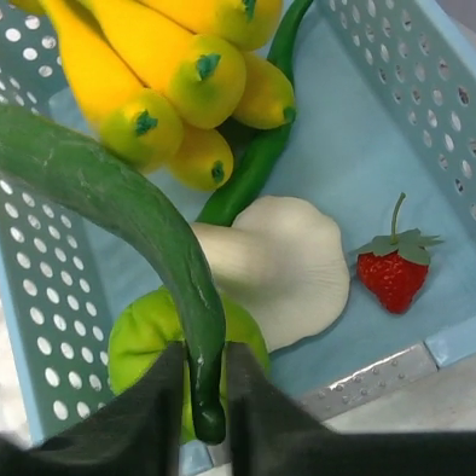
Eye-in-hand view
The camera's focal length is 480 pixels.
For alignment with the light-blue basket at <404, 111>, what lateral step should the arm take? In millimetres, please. About 98 millimetres to the right, I think.
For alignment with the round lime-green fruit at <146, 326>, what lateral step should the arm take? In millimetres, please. About 24 millimetres to the left, I think.
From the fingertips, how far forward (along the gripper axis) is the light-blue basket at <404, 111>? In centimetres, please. About 14.0 centimetres.
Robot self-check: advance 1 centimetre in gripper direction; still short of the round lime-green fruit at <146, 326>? Yes
